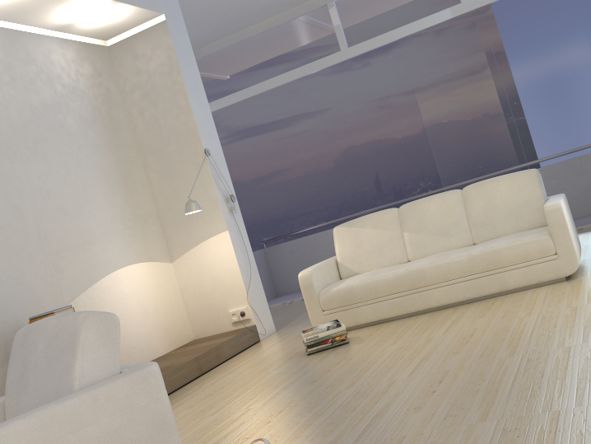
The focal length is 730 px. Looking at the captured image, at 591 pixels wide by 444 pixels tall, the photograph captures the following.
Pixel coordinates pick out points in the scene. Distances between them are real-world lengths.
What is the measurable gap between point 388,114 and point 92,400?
12423mm

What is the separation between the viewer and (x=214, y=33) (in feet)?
30.2

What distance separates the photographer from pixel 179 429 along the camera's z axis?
425 centimetres

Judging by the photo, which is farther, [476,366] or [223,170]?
[223,170]

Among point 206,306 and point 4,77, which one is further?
point 206,306

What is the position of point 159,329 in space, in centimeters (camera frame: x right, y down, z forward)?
(-125, 98, 674)

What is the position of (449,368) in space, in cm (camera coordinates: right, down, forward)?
(80, 76, 377)

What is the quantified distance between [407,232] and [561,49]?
3303 mm

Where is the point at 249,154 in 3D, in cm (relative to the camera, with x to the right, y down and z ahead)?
(-85, -126, 1360)

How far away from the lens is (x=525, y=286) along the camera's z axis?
5.34 metres

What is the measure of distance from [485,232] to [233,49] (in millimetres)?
5191

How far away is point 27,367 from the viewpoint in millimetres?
2978

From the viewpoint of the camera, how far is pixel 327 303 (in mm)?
5970

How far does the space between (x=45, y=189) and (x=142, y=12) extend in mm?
1953

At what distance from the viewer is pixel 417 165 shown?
47.5ft

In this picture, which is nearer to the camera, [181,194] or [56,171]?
[56,171]

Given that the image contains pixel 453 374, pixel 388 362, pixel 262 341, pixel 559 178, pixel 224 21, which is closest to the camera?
pixel 453 374

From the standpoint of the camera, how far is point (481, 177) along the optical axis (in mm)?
8485

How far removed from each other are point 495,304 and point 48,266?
11.1 ft

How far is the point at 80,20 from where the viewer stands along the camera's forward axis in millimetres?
6464

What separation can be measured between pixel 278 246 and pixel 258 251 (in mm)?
323

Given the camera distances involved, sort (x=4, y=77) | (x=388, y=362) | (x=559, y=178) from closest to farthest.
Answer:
(x=388, y=362) → (x=4, y=77) → (x=559, y=178)

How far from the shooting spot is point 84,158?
6.44 meters
